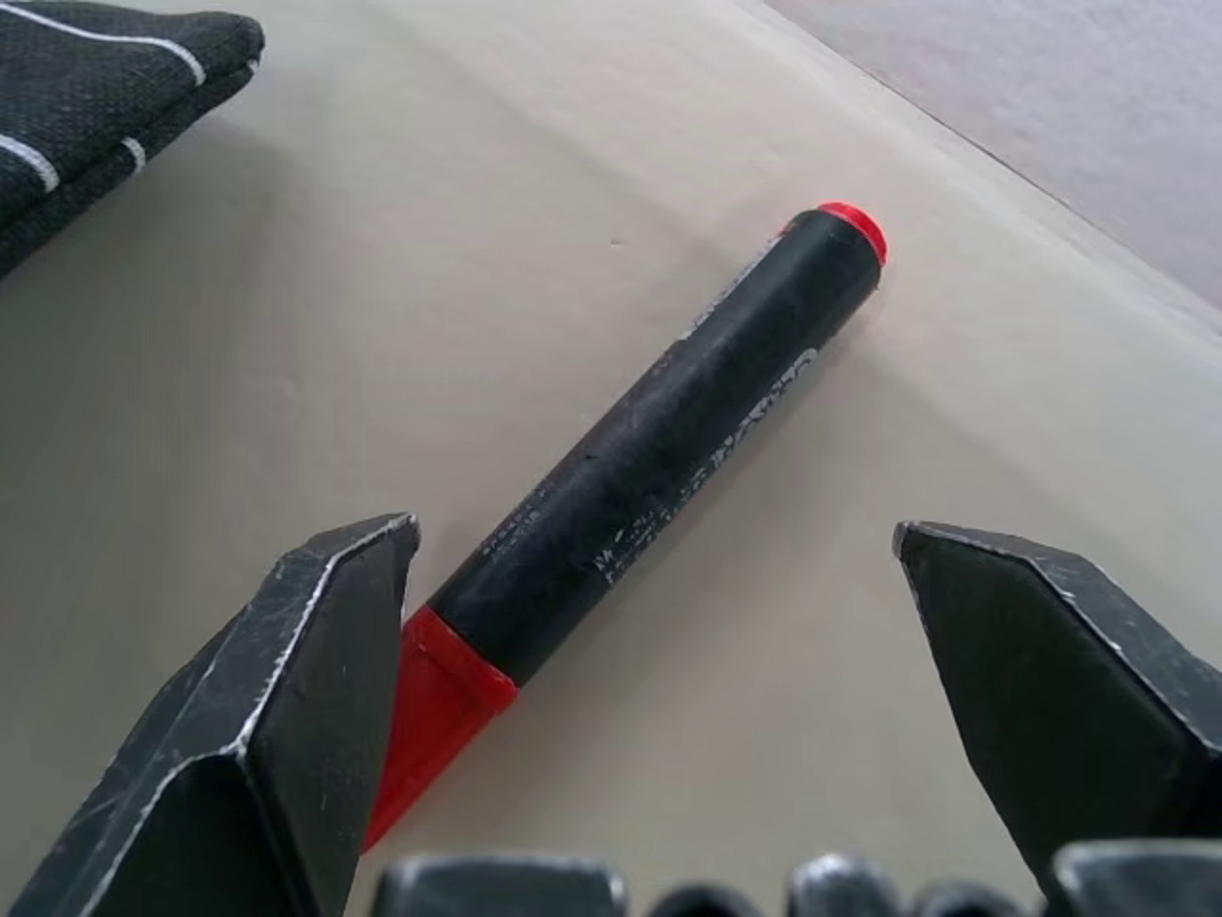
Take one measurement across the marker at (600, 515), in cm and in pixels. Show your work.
Real size ≈ 1.8 cm
Edge pixels: (553, 471), (639, 552)
Apparent size = √((639 - 553)² + (552 - 471)²) = 118 px
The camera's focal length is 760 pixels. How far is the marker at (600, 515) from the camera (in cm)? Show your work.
Distance = focal length · real size / apparent size = 760 · 1.8 / 118 = 11.6 cm
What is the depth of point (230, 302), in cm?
12.5
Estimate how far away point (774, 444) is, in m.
0.14
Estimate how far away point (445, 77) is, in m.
0.15
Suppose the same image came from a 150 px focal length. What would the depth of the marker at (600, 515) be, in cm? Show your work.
Distance = focal length · real size / apparent size = 150 · 1.8 / 118 = 2.3 cm
